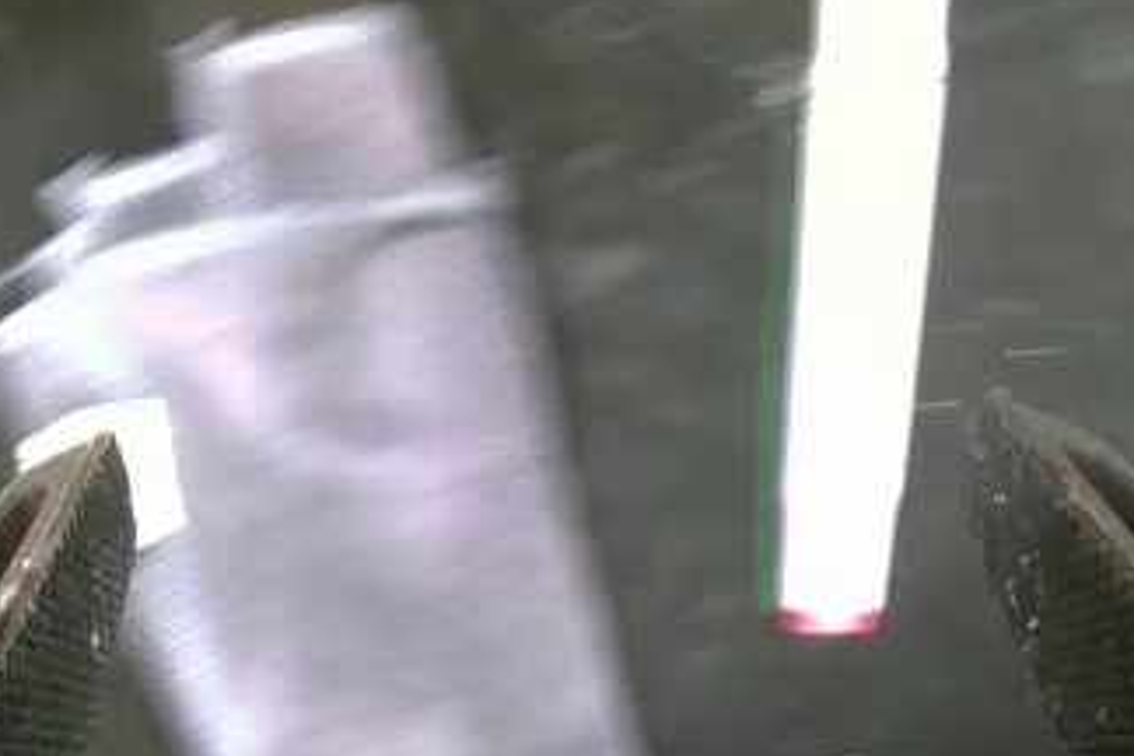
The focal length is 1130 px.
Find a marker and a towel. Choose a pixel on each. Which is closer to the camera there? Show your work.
Marker: at (866, 253), depth ≈ 24.3 cm
Towel: at (376, 670), depth ≈ 21.6 cm
Depths: 21.6 < 24.3
Closer: towel
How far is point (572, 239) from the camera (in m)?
0.24
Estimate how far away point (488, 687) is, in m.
0.22
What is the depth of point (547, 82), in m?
0.24
